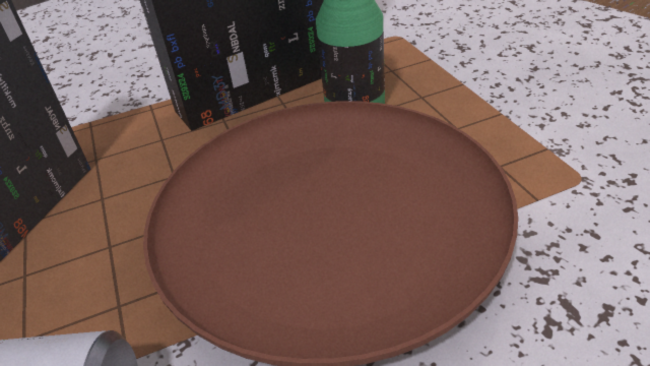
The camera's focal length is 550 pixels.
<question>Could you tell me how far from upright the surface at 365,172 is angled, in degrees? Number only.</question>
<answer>90</answer>
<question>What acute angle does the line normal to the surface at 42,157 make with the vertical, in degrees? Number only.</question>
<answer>90</answer>
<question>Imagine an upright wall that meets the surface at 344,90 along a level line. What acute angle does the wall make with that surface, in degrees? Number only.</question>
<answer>0</answer>
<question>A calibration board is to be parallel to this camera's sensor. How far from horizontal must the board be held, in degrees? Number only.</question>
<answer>50</answer>
